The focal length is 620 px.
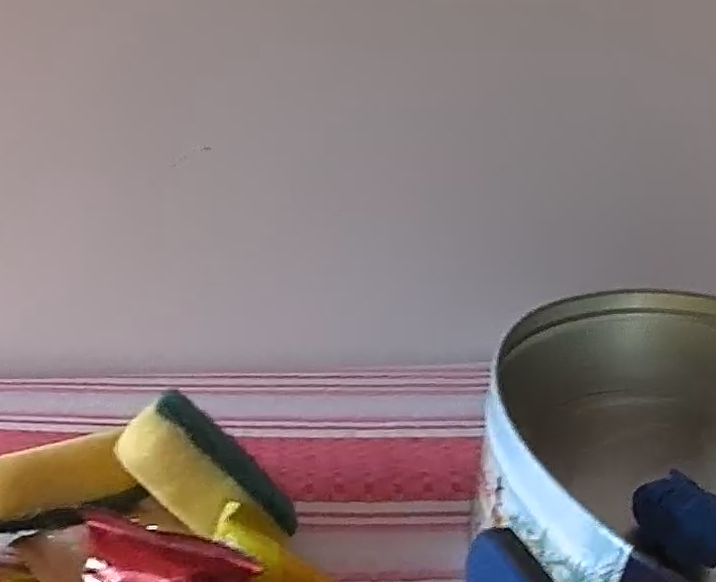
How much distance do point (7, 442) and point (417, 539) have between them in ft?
0.813

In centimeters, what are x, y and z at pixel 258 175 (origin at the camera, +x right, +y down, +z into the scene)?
(-6.1, -7.4, 38.8)

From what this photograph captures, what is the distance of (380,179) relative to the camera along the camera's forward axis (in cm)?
39.0

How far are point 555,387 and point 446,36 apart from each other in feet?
0.697

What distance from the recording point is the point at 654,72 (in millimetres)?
359

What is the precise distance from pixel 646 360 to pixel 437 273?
150 millimetres

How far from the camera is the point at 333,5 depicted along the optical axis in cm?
35.0

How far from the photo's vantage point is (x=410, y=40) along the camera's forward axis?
359 mm

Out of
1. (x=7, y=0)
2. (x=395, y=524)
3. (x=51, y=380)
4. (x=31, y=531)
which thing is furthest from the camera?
(x=51, y=380)

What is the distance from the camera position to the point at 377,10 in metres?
0.351

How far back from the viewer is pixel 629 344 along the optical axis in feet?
1.078

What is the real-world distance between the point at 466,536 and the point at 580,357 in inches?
4.67

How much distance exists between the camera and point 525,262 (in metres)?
0.411

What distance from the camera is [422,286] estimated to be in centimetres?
41.7

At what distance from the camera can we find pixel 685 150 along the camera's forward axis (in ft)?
1.238

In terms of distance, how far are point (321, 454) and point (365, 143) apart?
0.190 m

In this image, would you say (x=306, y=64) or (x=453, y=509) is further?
(x=306, y=64)

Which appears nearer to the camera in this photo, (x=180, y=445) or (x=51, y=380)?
(x=180, y=445)

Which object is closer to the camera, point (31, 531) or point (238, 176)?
point (31, 531)

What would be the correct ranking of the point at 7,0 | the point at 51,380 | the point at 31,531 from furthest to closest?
the point at 51,380, the point at 7,0, the point at 31,531

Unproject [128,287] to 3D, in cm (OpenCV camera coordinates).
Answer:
(-15.9, -0.4, 41.0)

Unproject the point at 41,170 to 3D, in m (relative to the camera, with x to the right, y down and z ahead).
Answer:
(-0.211, -0.088, 0.379)

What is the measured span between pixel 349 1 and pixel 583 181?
0.608ft
